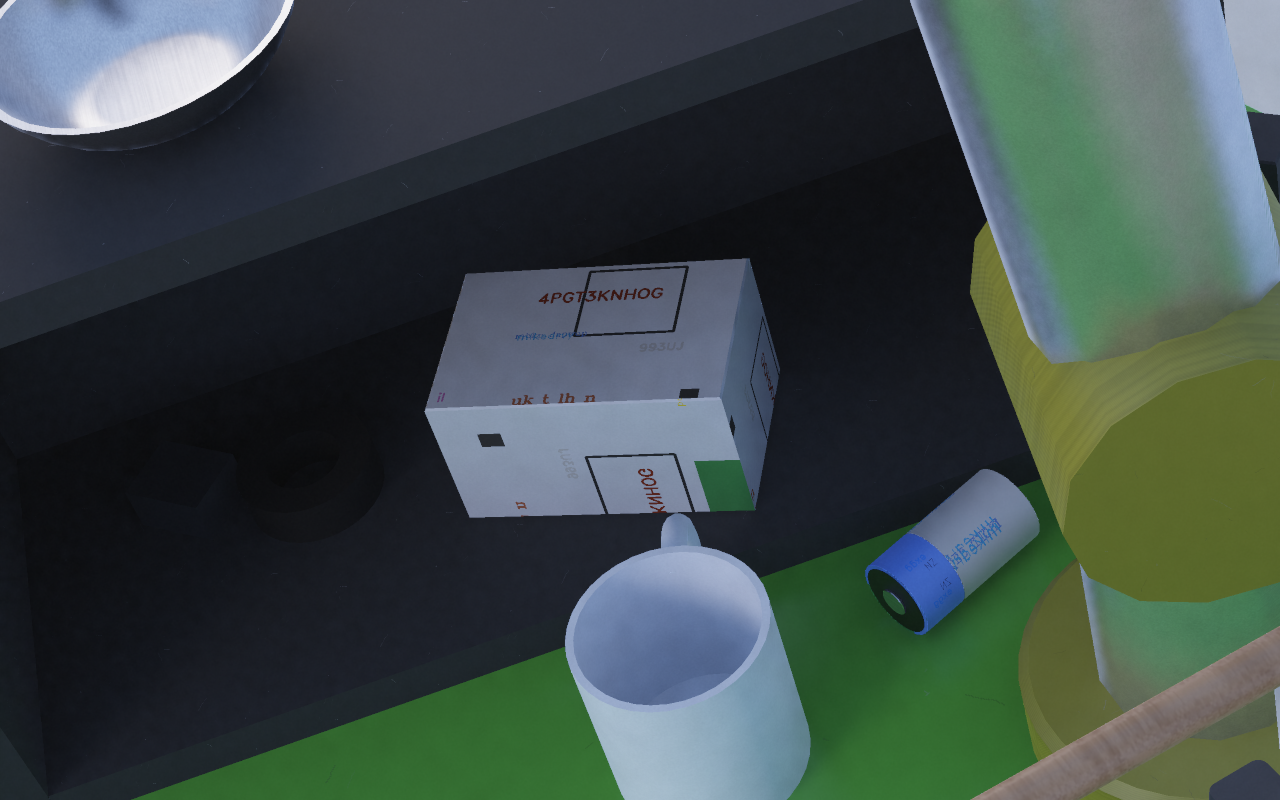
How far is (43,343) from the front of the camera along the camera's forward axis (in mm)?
1079

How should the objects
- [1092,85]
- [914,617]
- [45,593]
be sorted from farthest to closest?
[45,593] > [914,617] > [1092,85]

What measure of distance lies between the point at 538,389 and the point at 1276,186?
0.324m

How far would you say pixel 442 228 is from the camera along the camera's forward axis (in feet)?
3.575

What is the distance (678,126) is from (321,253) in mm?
162

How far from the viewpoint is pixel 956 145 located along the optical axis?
1.116 meters

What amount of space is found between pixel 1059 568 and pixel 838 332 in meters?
0.150

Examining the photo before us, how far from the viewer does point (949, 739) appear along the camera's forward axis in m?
0.920

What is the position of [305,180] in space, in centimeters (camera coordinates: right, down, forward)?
(-10.9, -7.1, 82.4)

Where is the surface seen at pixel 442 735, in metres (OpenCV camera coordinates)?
(-0.076, 0.129, 0.977)

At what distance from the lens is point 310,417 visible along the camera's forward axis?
1.063m

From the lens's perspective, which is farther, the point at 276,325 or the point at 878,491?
the point at 276,325

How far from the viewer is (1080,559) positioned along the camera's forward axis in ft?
2.463

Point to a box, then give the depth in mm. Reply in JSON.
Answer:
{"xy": [607, 390], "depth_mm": 966}

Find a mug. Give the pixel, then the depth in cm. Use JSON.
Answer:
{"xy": [682, 652], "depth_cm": 95.1}

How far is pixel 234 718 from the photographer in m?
0.983

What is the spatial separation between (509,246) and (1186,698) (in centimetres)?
61.1

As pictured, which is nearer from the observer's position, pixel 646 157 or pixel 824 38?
pixel 824 38

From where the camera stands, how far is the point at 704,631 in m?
0.943
